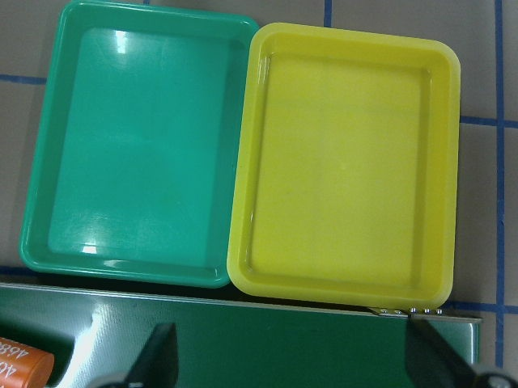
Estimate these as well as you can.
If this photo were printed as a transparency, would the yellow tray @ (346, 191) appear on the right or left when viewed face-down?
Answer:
left
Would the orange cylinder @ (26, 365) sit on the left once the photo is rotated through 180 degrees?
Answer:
no
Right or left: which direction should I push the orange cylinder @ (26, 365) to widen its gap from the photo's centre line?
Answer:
left
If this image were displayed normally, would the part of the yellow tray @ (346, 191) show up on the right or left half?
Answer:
right
